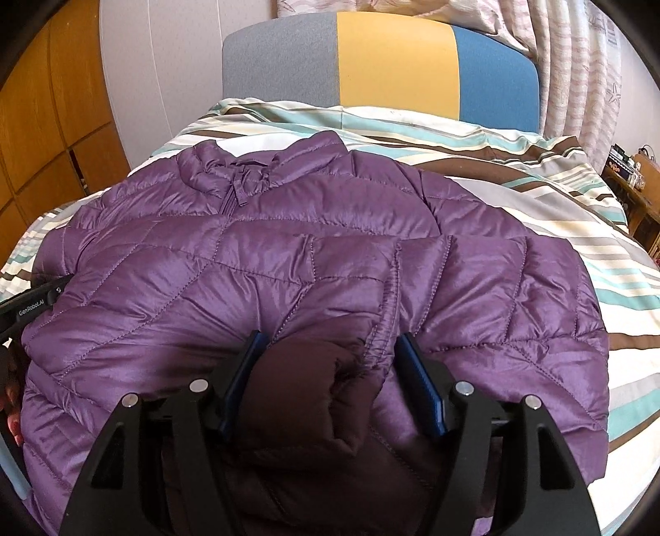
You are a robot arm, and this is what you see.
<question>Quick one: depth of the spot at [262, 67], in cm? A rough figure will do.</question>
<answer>57 cm</answer>
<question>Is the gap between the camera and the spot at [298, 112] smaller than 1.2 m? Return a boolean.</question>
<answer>true</answer>
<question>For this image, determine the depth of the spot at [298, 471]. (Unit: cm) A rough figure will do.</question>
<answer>7 cm</answer>
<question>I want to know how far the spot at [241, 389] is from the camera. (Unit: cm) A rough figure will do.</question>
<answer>8 cm</answer>
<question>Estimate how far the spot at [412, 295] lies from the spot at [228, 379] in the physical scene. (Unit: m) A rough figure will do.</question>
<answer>0.09 m</answer>
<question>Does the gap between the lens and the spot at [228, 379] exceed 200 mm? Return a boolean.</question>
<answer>false</answer>
